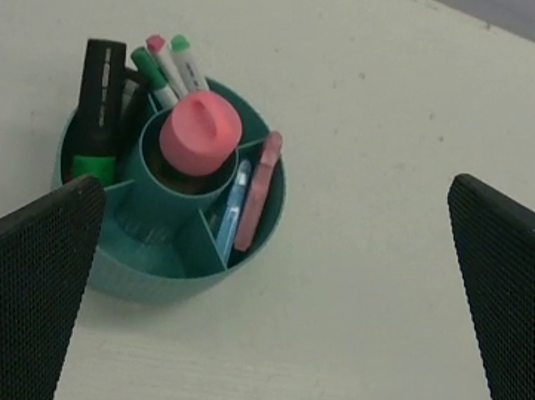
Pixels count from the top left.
**Question:** Let me know the depth of the green highlighter.
**Answer:** About 13.9 in from the camera.

**Question:** Tell me how wide the pink stubby tube is.
**Answer:** It measures about 1.6 in.

**Question:** How far off is the pink stubby tube from whoever took this picture?
**Answer:** The depth is 12.6 in.

